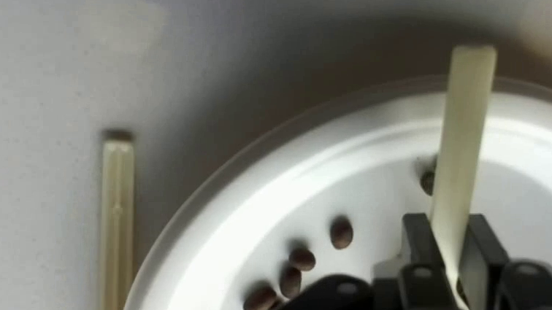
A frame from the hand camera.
excess range of the pale fork @ column 115, row 236 relative to the pale tan spoon @ column 463, row 119 - 1.9 inches.
3D distance between the pale tan spoon @ column 463, row 119 and the pale fork @ column 115, row 236 - 4.6 inches.
distance from camera to the point at column 69, row 13 - 6.4 inches.
line length the point at column 69, row 13 to the point at column 177, row 157 - 2.0 inches.
